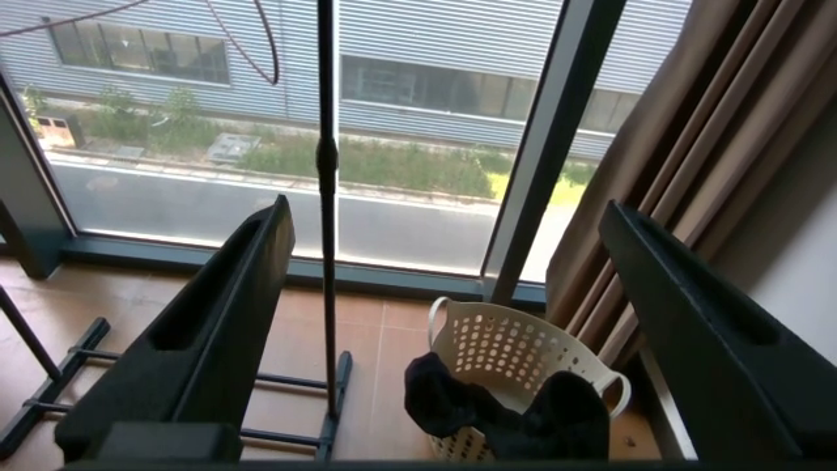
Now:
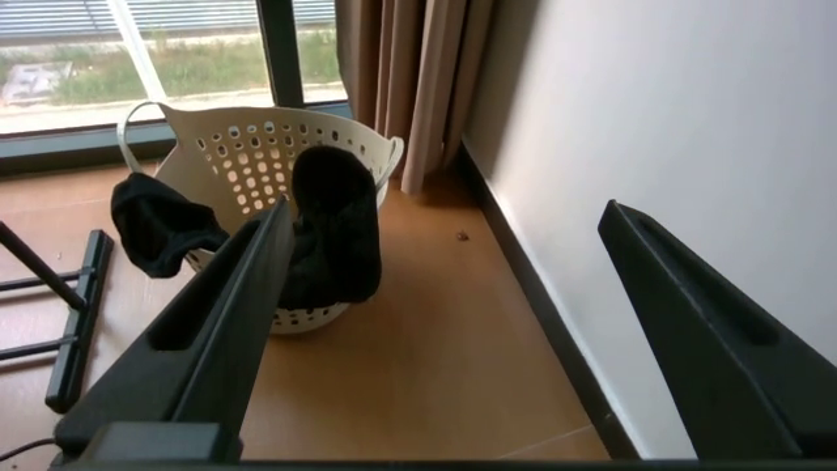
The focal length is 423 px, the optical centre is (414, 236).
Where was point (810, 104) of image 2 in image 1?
out of view
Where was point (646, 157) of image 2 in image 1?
out of view
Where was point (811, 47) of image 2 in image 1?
out of view
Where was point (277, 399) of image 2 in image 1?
out of view
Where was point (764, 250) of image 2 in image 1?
out of view
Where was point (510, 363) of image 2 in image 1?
out of view
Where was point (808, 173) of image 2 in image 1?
out of view
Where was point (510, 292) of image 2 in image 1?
out of view
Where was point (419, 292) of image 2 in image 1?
out of view
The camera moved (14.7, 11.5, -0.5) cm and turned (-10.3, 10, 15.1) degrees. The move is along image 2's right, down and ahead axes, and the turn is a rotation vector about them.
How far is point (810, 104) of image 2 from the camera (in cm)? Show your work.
Match in image 1: out of view, so can't triangulate
Depth by eye ≈ 40.6 cm
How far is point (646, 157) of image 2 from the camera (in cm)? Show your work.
Match in image 1: out of view, so can't triangulate
Depth by eye ≈ 60.4 cm
